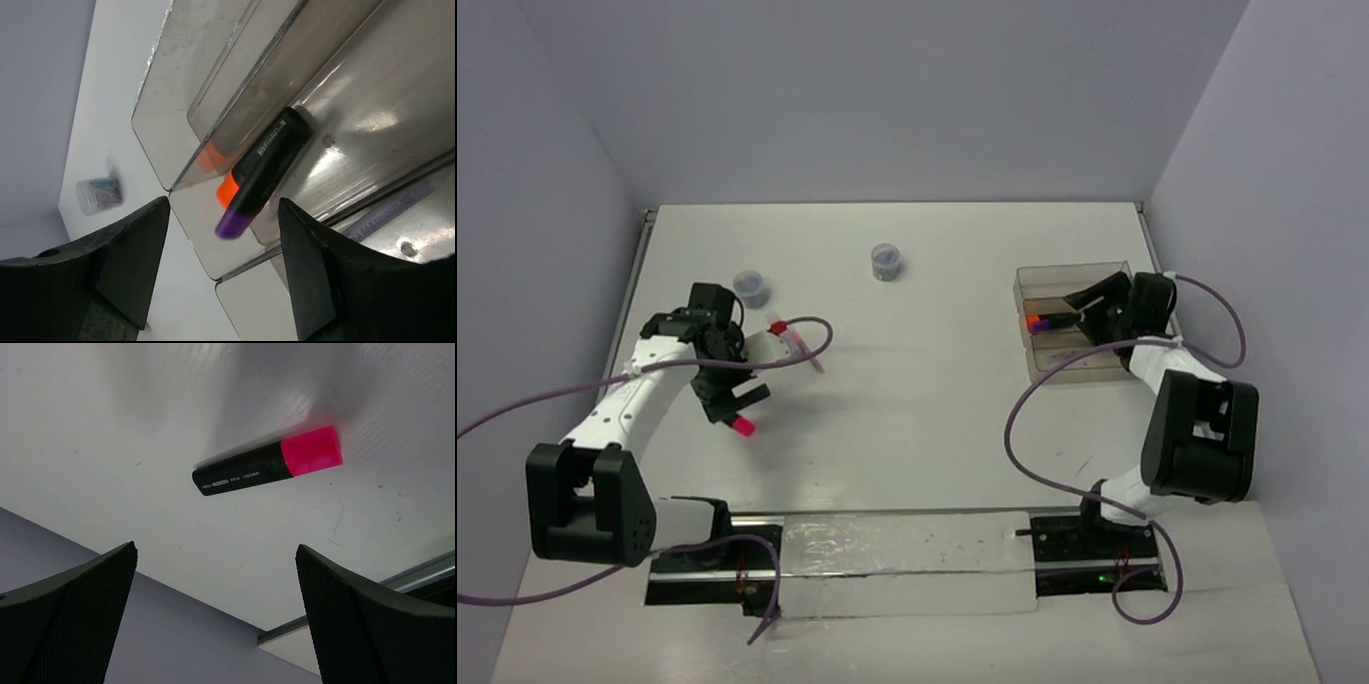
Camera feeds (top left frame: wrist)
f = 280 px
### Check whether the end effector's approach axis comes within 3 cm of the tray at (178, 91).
no

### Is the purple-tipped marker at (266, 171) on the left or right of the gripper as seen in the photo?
right

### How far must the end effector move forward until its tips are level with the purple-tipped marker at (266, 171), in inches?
1.8 in

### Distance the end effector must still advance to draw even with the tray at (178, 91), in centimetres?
12.8 cm

